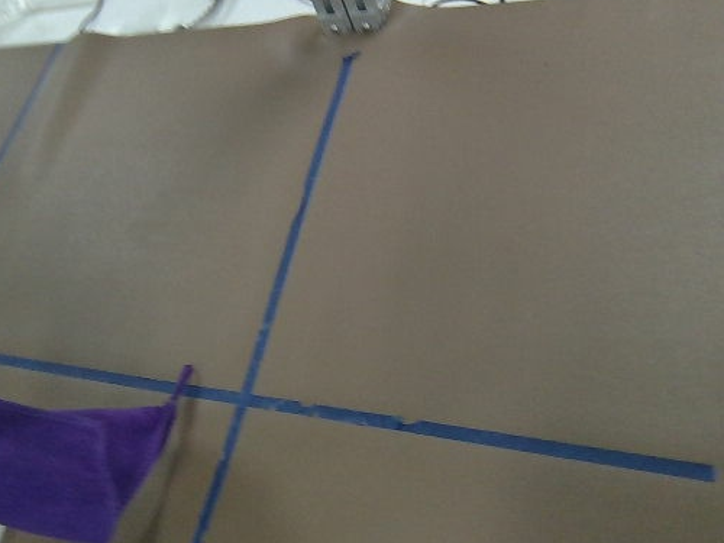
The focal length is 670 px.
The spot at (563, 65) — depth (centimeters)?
approximately 56.7 cm
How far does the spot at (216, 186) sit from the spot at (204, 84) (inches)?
approximately 5.4 in
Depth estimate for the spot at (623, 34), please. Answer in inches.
approximately 22.2 in
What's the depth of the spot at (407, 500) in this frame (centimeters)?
approximately 43.7 cm
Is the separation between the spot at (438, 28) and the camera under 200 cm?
yes
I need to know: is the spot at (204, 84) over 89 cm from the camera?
no
